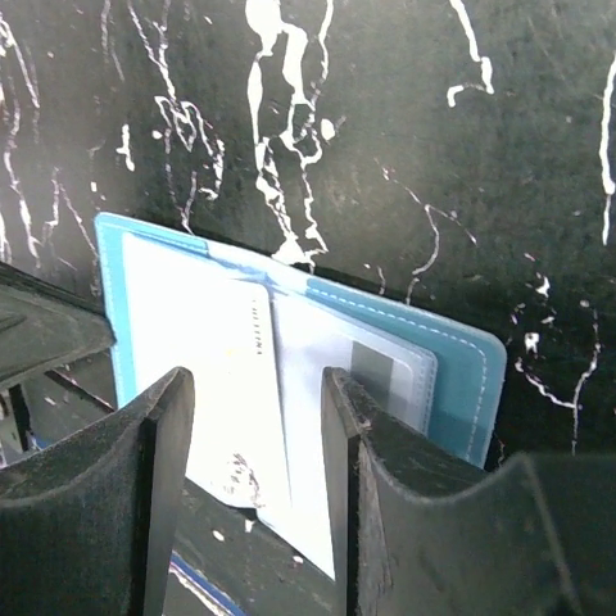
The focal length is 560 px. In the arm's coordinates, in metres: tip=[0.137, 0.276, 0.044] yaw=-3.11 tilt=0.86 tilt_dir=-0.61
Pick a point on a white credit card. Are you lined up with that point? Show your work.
White credit card: at (200, 311)
Spot straight below the gripper: (308, 351)
Offset right in the picture ≈ -0.044 m
Offset up in the picture ≈ 0.001 m
Picture right, in the arm's axes = (cos(yaw), sin(yaw)) = (cos(-3.11), sin(-3.11)) = (-1.000, -0.032)
Picture up, in the arm's axes = (-sin(yaw), cos(yaw)) = (0.032, -1.000)
Move = offset right × picture right + offset up × picture up = -0.044 × (-1.000, -0.032) + 0.001 × (0.032, -1.000) = (0.044, 0.000) m
New position = tip + move = (0.137, 0.276) + (0.044, 0.000) = (0.181, 0.276) m
Length of the move = √(0.044² + 0.000²) = 0.044 m
Lined up (within 0.02 m)? 0.044 ≥ 0.02, so no
